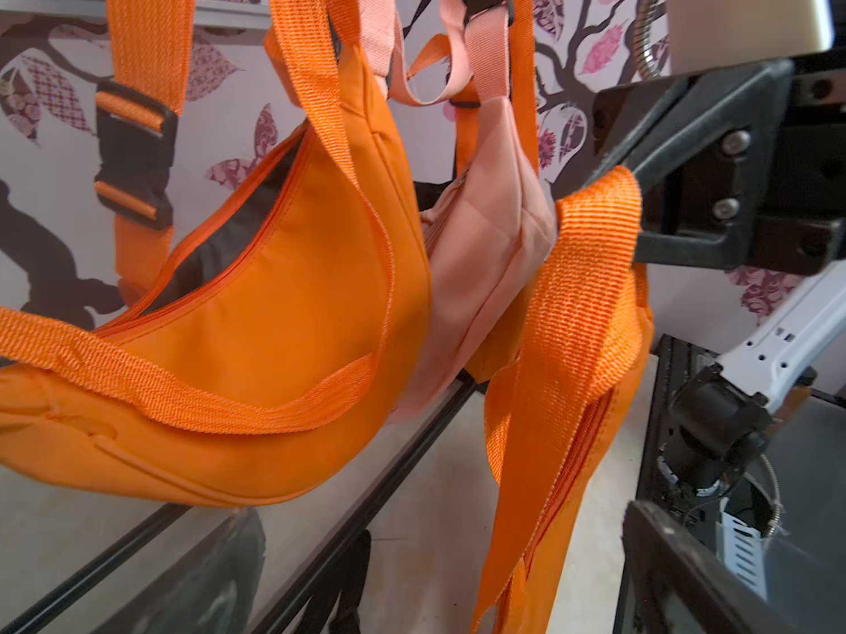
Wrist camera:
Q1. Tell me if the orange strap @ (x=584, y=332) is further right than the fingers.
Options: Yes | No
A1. Yes

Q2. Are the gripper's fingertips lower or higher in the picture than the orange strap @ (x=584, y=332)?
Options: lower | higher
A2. lower

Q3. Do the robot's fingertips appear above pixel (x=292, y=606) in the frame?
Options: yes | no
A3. yes

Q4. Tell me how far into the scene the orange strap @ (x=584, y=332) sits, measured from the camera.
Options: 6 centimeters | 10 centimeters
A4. 10 centimeters

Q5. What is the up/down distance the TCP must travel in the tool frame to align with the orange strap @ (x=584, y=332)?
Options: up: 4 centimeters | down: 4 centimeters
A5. up: 4 centimeters

